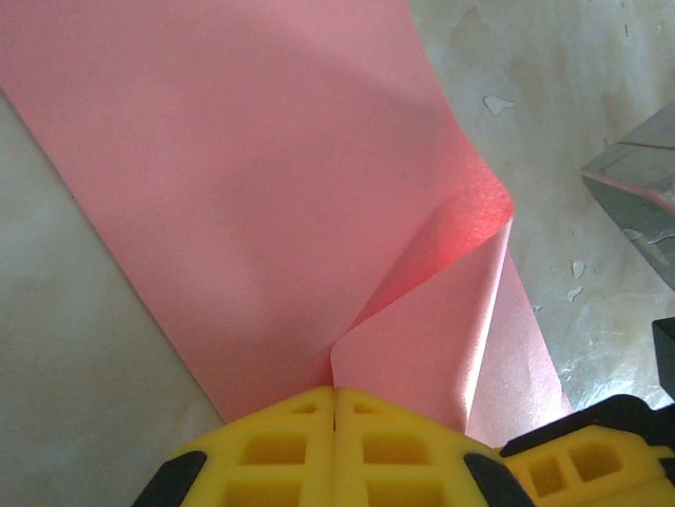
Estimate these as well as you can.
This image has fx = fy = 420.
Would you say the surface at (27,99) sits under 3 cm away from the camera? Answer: no
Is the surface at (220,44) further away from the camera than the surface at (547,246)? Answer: no
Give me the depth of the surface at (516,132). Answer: The depth is 14.1 cm.
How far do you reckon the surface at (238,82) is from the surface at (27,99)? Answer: 3.8 cm or so.
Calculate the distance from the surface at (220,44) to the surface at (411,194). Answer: Approximately 5.9 cm.
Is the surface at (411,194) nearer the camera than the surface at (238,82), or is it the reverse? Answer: Closer: the surface at (238,82)
